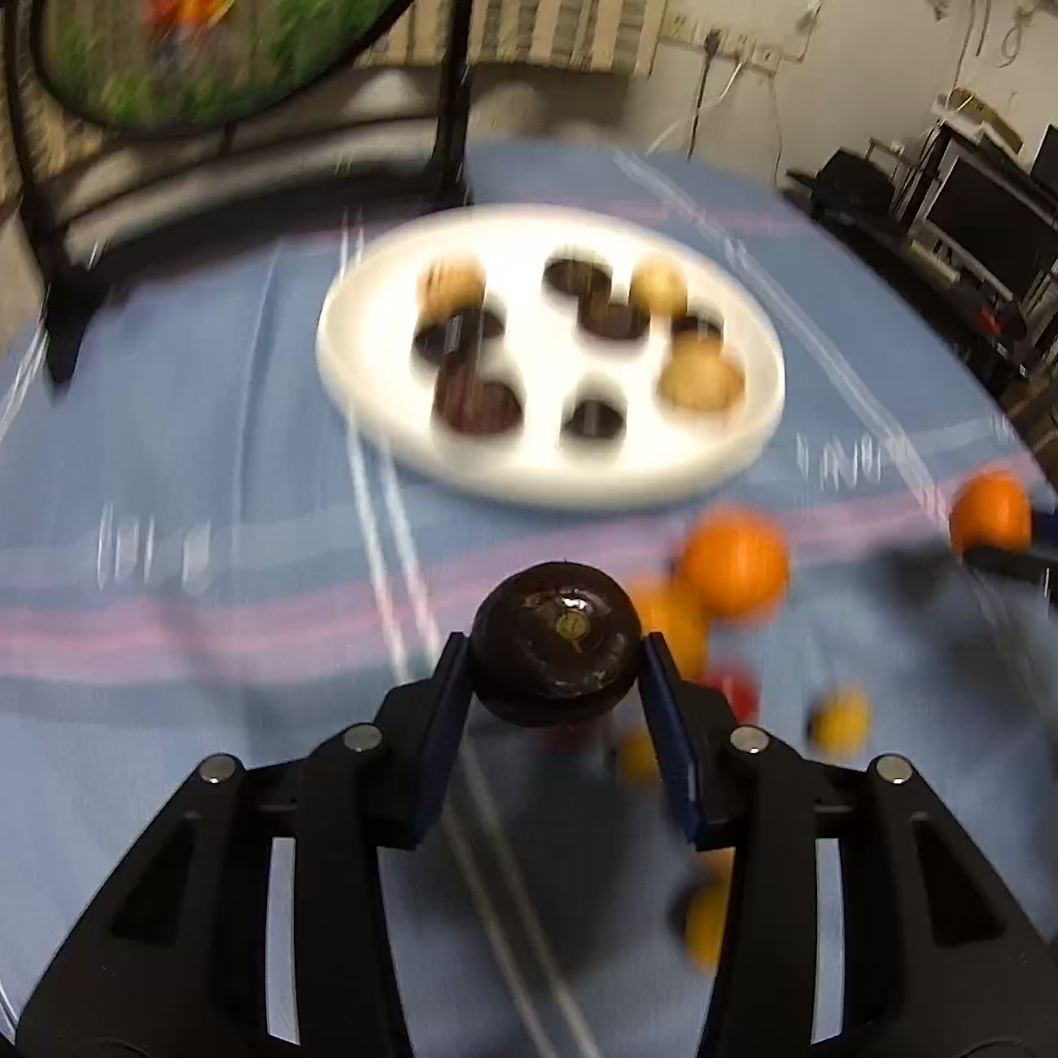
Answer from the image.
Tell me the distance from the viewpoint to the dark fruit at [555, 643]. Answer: 108 mm
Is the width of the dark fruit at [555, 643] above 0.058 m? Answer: No
